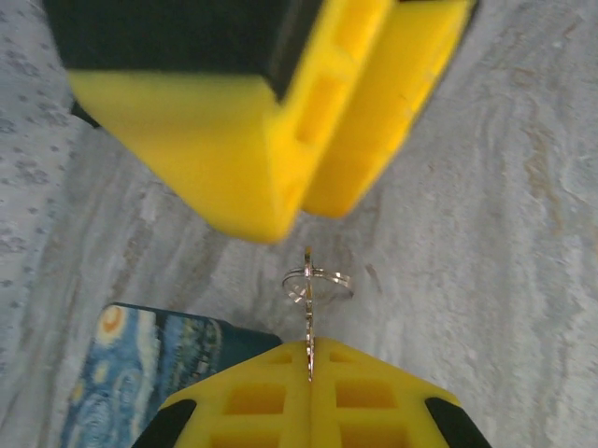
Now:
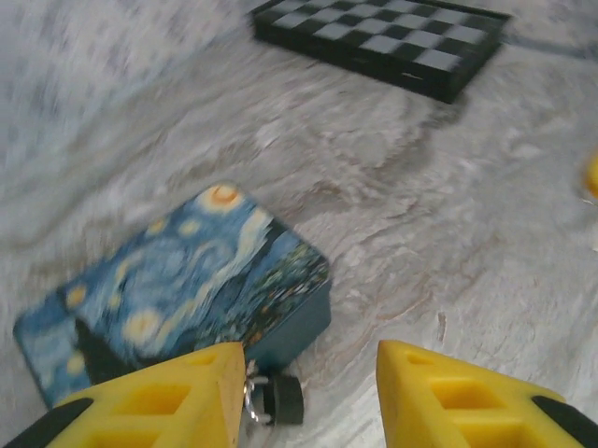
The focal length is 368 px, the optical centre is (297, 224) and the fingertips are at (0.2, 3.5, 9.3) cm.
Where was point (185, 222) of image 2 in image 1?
[96, 368]
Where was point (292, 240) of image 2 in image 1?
[177, 322]
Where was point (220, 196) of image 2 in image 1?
[110, 321]
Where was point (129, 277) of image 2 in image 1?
out of view
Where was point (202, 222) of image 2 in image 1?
[107, 358]
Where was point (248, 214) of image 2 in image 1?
[136, 323]
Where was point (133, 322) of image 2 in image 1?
out of view
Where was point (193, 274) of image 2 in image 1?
[121, 416]
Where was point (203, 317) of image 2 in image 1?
out of view
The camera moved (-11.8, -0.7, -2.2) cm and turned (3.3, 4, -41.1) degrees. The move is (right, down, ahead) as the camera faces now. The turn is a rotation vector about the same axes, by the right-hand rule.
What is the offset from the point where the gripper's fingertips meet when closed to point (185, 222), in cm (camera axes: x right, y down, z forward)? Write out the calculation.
Match in image 1: (96, 368)
Lens distortion: small
With the camera's turn undone = (96, 368) rotated by (-3.3, -4, 41.1) degrees = (4, 210)
Disparity in x = 4 − 185 = -181 px
Pixels from centre = 4 − 297 = -293 px
Depth = (focal length × move right − pixels from centre × move ahead) / disparity = (368 × (-11.8) − (-293) × (-2.2)) / (-181) = (-4342.4 − 644.6) / (-181) = -4987 / (-181) = 27.6 cm
Right of the camera = (x − centre x) × depth / focal length = (185 − 297) × 27.6 / 368 = -8.4 cm
Down from the camera = (y − centre y) × depth / focal length = (222 − 224) × 27.6 / 368 = -0.1 cm
From the fingertips = (right, down, depth) − fingertips = (-8.4, -0.1, 27.6) − (0.2, 3.5, 9.3) = (-8.6, -3.6, 18.3) cm
Between the fingers? no
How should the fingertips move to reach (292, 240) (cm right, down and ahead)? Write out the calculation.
Match in image 1: (177, 322)
Lens distortion: small
With the camera's turn undone = (177, 322) rotated by (-3.3, -4, 41.1) degrees = (104, 229)
Disparity in x = 104 − 292 = -188 px
Pixels from centre = 104 − 297 = -193 px
Depth = (focal length × move right − pixels from centre × move ahead) / disparity = (368 × (-11.8) − (-193) × (-2.2)) / (-188) = (-4342.4 − 424.6) / (-188) = -4767 / (-188) = 25.4 cm
Right of the camera = (x − centre x) × depth / focal length = (292 − 297) × 25.4 / 368 = -0.3 cm
Down from the camera = (y − centre y) × depth / focal length = (240 − 224) × 25.4 / 368 = 1.1 cm
From the fingertips = (right, down, depth) − fingertips = (-0.3, 1.1, 25.4) − (0.2, 3.5, 9.3) = (-0.5, -2.4, 16.1) cm
Between the fingers? no
